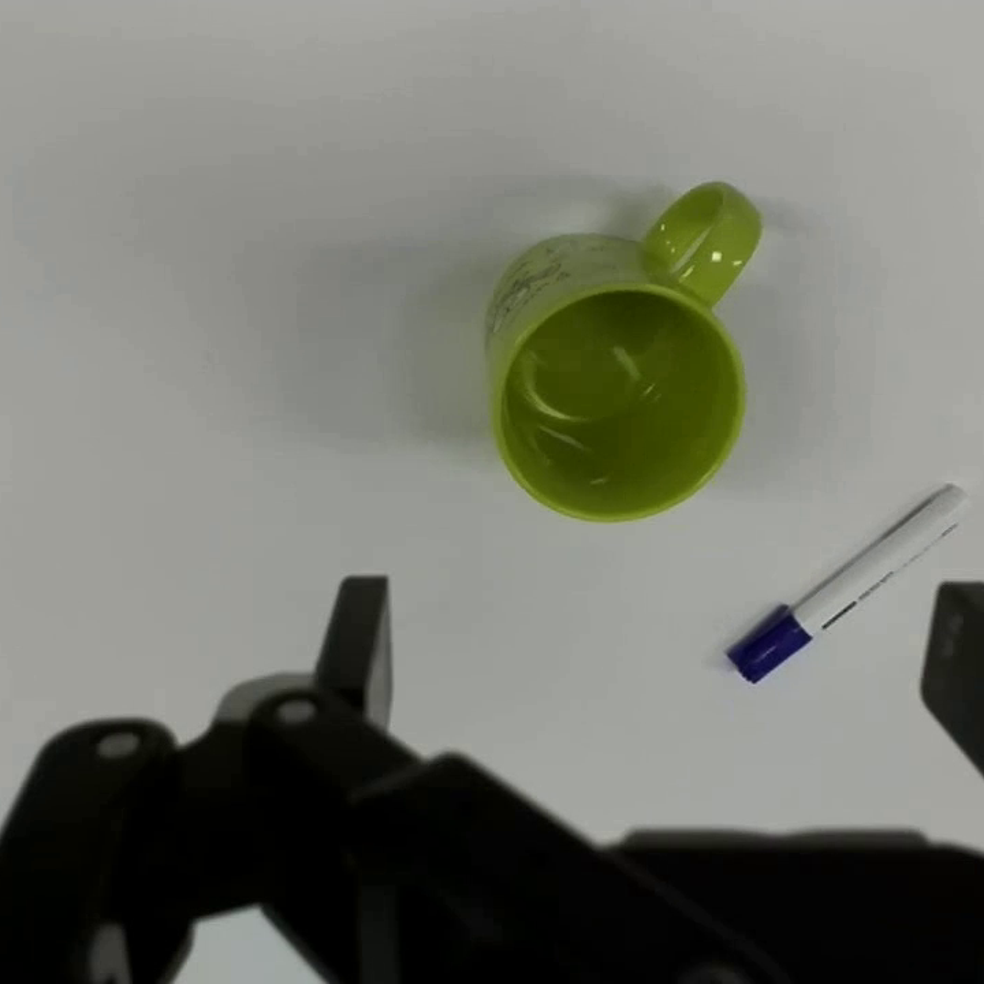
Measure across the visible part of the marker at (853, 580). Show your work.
Physical size ≈ 12.9 cm
Opposite edges: (737, 667), (966, 498)
Size in the image = √((966 - 737)² + (667 - 498)²) = 285 px
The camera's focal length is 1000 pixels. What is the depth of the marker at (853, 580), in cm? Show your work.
Depth = focal length · physical size / size in the image = 1000 · 12.9 / 285 = 45.3 cm
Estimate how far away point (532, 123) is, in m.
0.389
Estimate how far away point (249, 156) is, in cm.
39.3
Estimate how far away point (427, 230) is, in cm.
40.6
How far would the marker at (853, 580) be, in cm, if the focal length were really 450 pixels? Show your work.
Depth = focal length · physical size / size in the image = 450 · 12.9 / 285 = 20.4 cm
